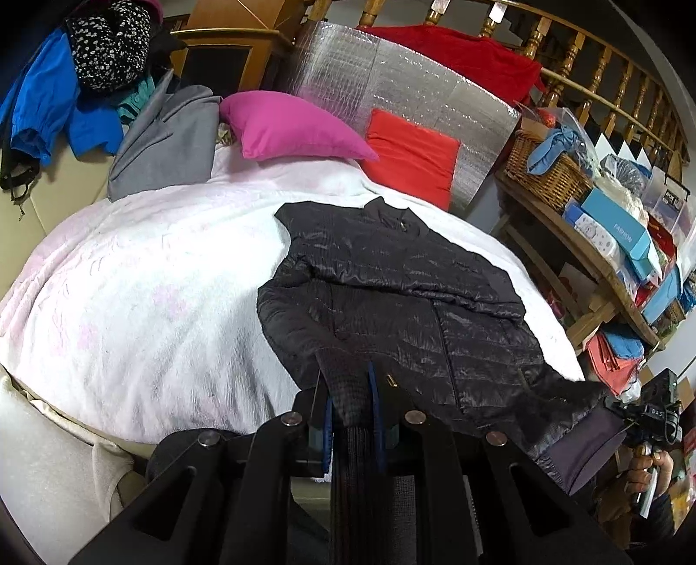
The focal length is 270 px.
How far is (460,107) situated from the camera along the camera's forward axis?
86.3 cm

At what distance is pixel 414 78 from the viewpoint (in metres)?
0.799

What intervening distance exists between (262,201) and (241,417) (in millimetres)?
420

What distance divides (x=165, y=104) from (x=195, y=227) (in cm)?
49.1

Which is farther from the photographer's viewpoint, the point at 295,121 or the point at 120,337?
the point at 295,121

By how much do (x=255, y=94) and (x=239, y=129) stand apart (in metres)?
0.129

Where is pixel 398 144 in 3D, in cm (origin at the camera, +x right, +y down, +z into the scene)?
(20.2, -61.3, 91.9)

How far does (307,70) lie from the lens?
0.783 meters

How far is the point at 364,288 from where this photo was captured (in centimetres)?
36.8

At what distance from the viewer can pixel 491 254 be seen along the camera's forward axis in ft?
2.460

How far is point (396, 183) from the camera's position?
2.959 ft

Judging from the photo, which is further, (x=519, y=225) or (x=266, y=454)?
(x=519, y=225)

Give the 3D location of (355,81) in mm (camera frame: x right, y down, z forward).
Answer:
(30, -887, 827)

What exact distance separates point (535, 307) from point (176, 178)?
969 mm

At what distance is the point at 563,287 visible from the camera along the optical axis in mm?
826

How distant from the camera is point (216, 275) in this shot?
1.061ft

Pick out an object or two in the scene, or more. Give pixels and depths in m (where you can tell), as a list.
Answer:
- bed (143, 295): 0.261 m
- silver foil panel (392, 82): 0.822 m
- pink pillow (291, 126): 0.507 m
- black quilted jacket (404, 295): 0.388 m
- red pillow (413, 156): 0.925 m
- cluttered wooden shelf (600, 244)

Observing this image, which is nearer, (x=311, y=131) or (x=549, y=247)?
(x=311, y=131)
